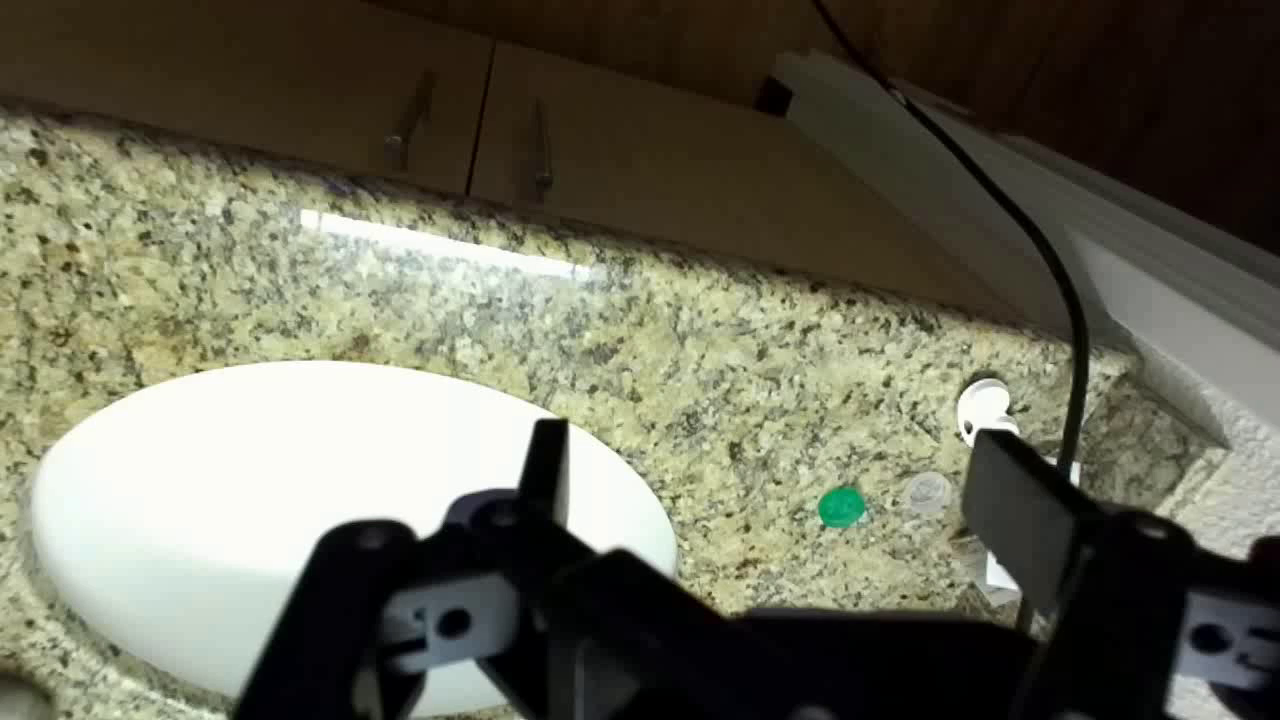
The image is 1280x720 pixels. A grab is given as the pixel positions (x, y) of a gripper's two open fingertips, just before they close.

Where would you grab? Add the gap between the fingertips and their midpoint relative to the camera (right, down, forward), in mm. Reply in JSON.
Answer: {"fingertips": [[1027, 394], [1104, 379]], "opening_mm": 50, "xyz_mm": [269, 14, 465]}

